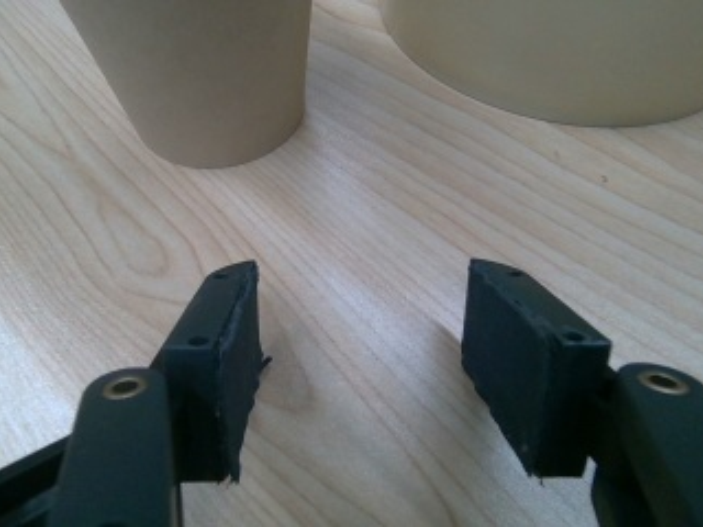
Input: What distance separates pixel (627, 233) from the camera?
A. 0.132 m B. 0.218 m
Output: A. 0.132 m
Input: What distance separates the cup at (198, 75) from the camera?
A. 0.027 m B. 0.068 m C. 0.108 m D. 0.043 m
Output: C. 0.108 m
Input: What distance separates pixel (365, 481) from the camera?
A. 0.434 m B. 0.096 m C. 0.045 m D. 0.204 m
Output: B. 0.096 m
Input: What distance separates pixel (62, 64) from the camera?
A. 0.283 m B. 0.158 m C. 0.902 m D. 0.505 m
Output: B. 0.158 m
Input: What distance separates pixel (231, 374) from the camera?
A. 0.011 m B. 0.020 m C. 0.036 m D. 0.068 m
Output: D. 0.068 m
